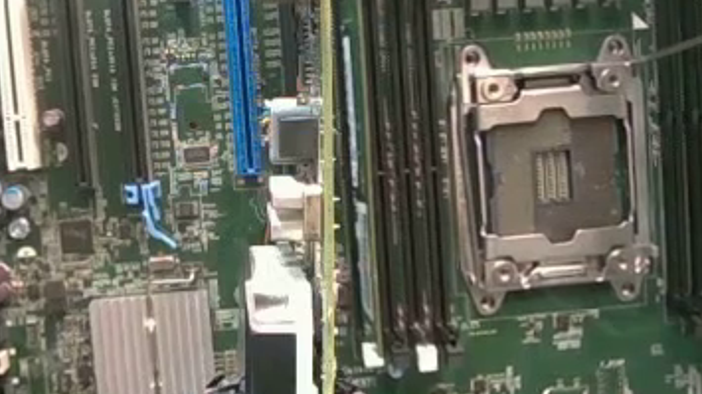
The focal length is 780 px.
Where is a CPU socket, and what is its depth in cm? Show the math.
Pixel: (550, 145)
Edges: (544, 68), (557, 285)
Span in pixels = √((557 - 544)² + (285 - 68)²) = 217 px
Actual span ≈ 8.3 cm
Distance from the camera = focal length · actual span / span in pixels = 780 · 8.3 / 217 = 29.8 cm
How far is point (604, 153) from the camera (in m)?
0.298
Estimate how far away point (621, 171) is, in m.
0.299
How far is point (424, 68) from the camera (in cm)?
29.2
